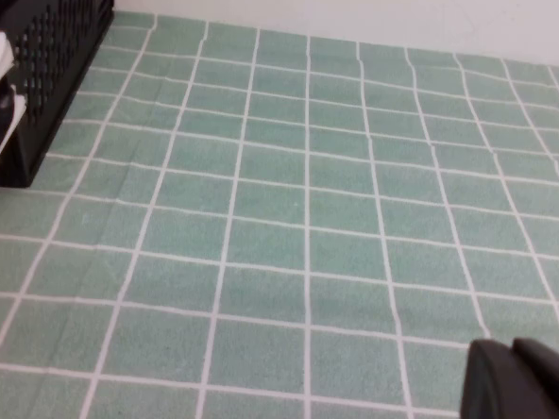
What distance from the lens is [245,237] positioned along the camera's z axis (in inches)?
13.27

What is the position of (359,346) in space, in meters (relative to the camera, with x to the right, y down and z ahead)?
(0.041, 0.070, 0.291)

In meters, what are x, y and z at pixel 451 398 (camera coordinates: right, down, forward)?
(0.083, 0.092, 0.276)

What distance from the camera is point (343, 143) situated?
1.394 ft

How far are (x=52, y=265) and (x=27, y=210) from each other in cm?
4.6

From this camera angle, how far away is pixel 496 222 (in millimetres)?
382

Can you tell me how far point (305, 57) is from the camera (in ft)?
1.698

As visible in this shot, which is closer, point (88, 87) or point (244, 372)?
point (244, 372)

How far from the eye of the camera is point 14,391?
0.807 ft

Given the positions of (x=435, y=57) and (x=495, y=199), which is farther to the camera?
(x=435, y=57)

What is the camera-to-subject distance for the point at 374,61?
1.735 feet

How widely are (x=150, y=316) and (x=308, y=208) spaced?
12.8cm

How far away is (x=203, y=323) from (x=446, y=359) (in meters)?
0.125

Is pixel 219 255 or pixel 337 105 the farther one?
pixel 337 105

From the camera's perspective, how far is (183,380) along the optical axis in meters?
0.262

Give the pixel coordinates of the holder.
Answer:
(56, 44)

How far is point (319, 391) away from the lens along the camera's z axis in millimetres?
269
